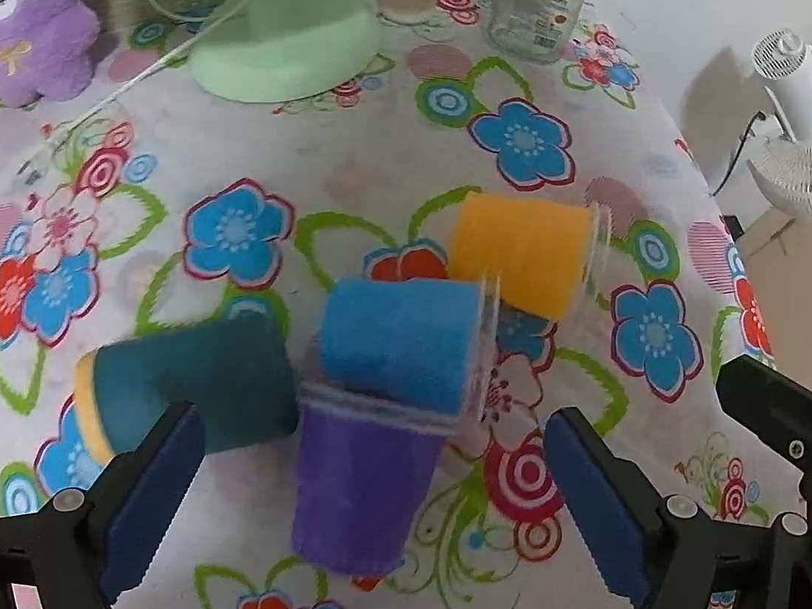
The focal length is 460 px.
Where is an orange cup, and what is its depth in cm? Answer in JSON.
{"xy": [520, 249], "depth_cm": 22.2}
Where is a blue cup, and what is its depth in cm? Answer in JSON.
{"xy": [401, 342], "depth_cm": 20.0}
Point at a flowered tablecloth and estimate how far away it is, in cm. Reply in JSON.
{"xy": [368, 148], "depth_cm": 32.0}
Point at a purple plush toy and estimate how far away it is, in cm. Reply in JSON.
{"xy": [29, 14], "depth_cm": 26.5}
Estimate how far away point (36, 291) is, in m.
0.27
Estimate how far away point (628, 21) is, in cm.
47.3
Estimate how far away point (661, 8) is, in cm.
44.6
